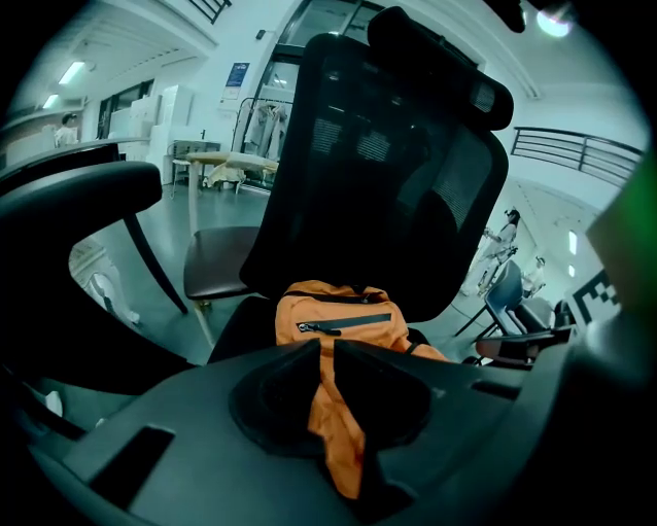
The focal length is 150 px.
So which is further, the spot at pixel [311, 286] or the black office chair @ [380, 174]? The spot at pixel [311, 286].
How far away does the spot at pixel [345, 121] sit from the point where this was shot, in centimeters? 18.4cm.
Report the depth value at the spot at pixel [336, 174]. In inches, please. 8.3in.
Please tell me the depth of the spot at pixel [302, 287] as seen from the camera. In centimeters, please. 27.9cm.
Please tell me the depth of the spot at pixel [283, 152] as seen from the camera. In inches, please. 7.4in.
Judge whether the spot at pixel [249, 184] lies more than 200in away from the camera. Nope.
